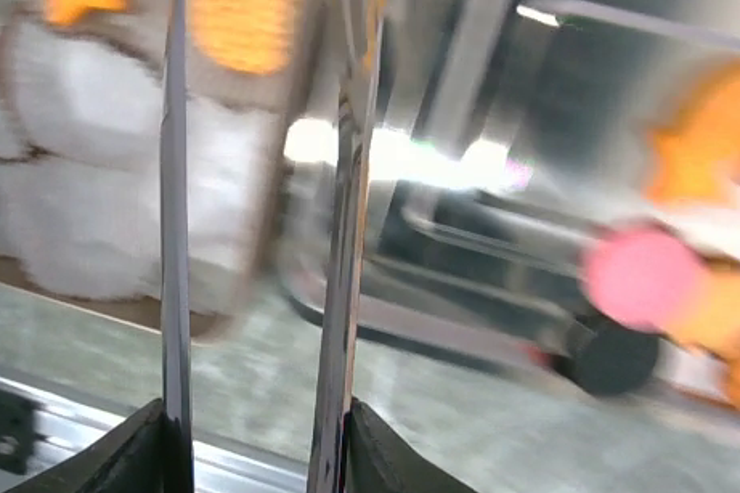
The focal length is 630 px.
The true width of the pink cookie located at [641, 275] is 4.6 cm.
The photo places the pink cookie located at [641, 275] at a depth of 28.5 cm.
